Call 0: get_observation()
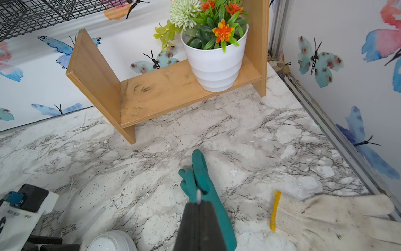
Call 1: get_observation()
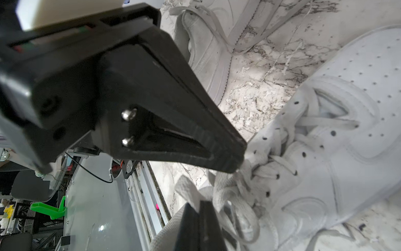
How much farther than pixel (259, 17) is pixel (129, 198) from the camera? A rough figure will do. 14 cm behind.
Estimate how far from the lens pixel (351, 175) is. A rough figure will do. It's 13 cm away.
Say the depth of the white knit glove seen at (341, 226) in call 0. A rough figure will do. The depth is 29 cm.
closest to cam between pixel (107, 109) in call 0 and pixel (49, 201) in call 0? It's pixel (49, 201) in call 0.
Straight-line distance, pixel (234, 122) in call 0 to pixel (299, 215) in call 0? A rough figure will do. I'd say 21 cm.
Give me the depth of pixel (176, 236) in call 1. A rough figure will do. Close to 18 cm.
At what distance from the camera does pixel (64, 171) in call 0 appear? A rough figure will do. Maybe 43 cm.
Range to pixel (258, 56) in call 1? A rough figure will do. Approximately 27 cm.
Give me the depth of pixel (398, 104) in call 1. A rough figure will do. Close to 12 cm.
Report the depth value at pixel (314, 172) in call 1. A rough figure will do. Pixel (314, 172) in call 1 sits about 13 cm away.
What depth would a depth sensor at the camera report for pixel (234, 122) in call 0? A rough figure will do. 44 cm.
